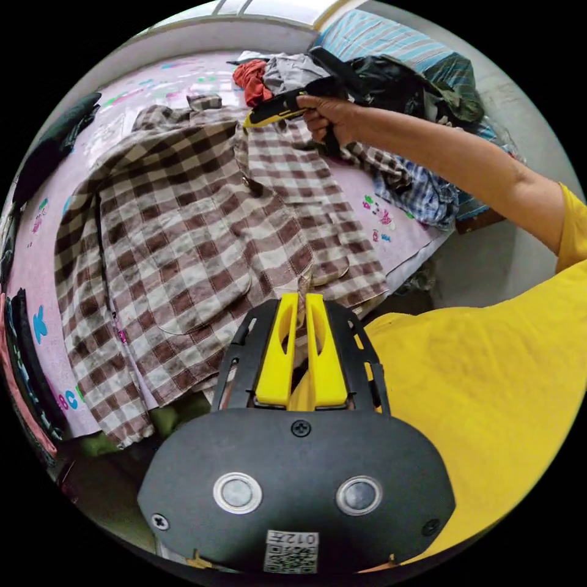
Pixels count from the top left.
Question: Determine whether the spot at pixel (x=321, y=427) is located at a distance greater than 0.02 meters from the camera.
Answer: yes

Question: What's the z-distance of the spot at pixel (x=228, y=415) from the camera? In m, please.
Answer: 0.048

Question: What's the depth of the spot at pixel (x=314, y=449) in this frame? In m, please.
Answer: 0.041

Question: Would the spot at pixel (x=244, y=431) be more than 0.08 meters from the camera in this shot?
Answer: no

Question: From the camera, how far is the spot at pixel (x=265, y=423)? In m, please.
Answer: 0.047

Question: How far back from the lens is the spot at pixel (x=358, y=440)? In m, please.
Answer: 0.042

